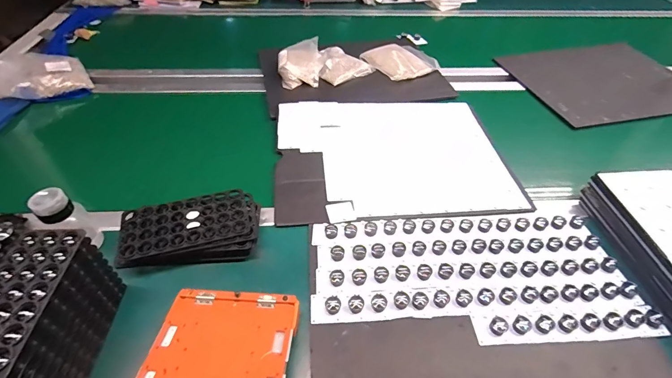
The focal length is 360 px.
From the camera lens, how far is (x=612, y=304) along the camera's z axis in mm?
531

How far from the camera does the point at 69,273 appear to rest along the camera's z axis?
1.363 feet

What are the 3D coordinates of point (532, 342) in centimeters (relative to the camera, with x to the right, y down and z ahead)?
(26.9, 21.1, 48.9)

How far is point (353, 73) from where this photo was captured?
955 mm

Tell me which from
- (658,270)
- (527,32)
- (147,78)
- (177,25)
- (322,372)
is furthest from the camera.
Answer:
(527,32)

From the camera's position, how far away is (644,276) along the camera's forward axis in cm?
55.7

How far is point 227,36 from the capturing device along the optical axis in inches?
52.14

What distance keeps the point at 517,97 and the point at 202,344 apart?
2.956 feet

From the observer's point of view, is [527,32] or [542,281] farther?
[527,32]

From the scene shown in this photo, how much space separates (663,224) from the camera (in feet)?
1.821

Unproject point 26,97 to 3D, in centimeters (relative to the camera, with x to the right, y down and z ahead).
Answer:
(-73.9, -21.8, 85.0)

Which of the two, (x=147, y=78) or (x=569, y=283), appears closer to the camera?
(x=569, y=283)

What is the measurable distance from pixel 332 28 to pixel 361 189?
0.932 m

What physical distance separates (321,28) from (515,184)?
99.7 cm

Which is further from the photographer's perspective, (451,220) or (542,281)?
(451,220)

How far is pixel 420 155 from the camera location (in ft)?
2.554

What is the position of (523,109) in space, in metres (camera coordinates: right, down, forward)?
(0.471, -0.200, 0.897)

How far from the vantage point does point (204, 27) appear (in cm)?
128.8

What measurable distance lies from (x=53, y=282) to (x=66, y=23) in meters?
1.186

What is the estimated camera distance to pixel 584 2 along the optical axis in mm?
1988

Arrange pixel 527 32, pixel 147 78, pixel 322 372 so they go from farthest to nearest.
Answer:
1. pixel 527 32
2. pixel 147 78
3. pixel 322 372

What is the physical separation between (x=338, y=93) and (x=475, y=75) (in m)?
0.404

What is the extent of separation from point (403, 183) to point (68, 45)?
111.0cm
